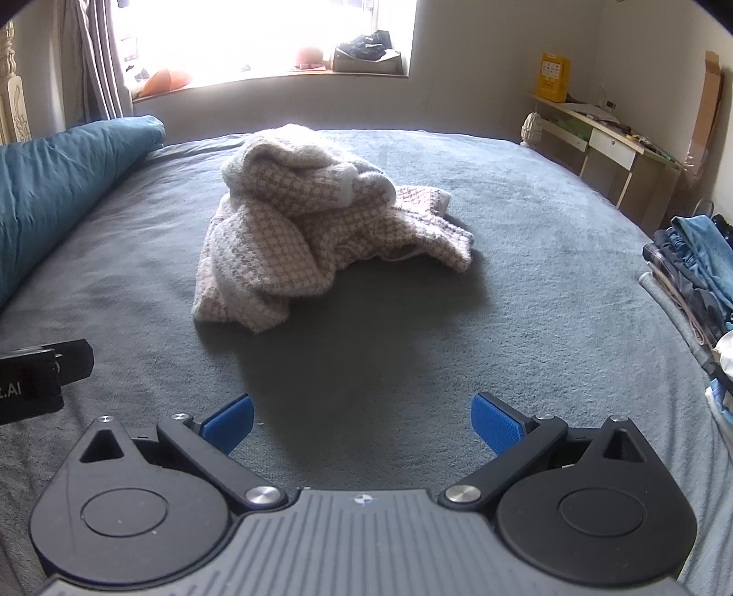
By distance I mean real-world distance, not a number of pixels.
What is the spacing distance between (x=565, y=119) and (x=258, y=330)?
182.5 centimetres

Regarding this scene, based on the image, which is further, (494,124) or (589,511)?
(494,124)

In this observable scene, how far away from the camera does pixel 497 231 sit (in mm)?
569

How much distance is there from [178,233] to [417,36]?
151.8cm

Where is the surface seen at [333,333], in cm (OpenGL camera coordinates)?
(-3.5, -2.1, -37.9)

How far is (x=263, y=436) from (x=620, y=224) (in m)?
0.940

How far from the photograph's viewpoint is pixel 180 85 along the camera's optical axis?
1238mm

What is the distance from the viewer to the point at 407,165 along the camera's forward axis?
771 millimetres

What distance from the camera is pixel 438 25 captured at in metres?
1.192

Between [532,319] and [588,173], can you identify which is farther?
[588,173]

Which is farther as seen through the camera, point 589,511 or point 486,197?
point 486,197

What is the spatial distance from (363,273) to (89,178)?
664 mm

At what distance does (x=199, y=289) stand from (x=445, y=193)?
435 mm

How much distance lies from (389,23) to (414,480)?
223.4cm

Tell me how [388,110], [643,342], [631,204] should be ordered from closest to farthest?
[643,342] < [631,204] < [388,110]

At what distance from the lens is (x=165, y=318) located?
14.76 inches

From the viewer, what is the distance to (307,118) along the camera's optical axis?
1438mm

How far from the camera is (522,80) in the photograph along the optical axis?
4.466ft

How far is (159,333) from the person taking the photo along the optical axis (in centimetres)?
35.7

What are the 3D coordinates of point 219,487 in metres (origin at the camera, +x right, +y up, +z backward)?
(-0.031, -0.037, -0.062)

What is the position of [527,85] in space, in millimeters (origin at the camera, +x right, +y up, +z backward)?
(866, 1229, -1374)

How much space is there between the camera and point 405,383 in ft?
1.117

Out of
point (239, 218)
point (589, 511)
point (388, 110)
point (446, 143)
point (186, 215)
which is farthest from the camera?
point (388, 110)
